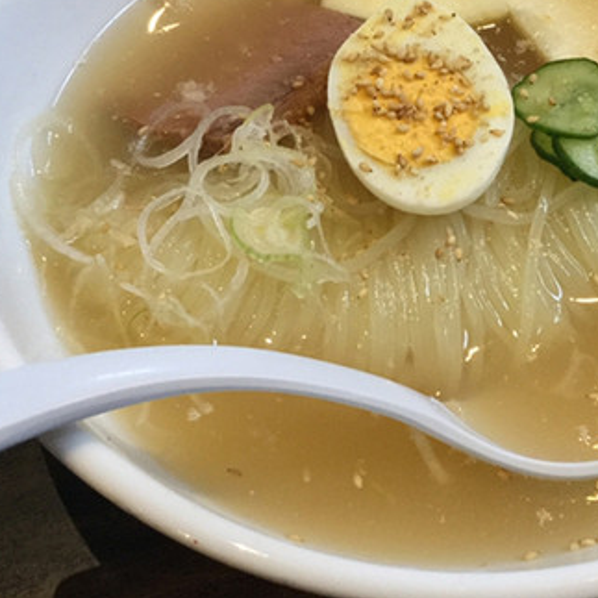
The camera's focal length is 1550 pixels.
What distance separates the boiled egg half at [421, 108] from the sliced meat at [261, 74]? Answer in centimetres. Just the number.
4.5
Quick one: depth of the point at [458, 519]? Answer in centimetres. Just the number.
31.5
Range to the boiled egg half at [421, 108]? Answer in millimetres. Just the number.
349
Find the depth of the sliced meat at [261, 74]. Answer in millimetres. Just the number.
371
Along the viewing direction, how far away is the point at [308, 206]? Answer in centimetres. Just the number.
34.0
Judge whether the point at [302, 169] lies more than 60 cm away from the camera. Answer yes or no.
no
